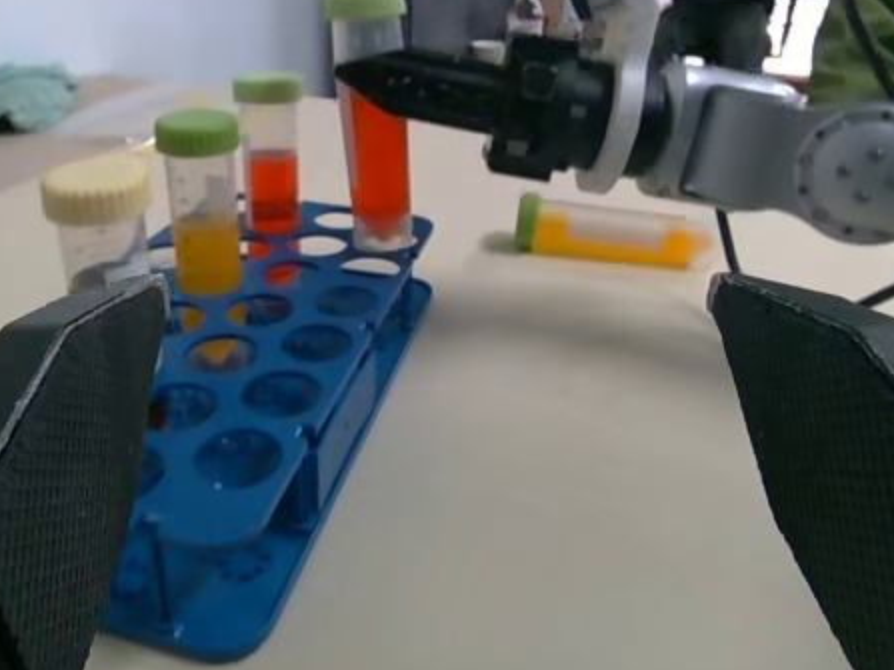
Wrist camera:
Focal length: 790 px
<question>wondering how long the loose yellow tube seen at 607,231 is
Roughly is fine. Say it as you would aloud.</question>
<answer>four inches</answer>
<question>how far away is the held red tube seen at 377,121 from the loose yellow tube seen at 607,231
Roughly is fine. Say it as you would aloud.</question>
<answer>seven inches</answer>
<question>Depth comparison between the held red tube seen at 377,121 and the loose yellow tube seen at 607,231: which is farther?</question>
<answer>the loose yellow tube</answer>
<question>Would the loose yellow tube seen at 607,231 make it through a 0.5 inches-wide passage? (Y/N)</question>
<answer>N</answer>
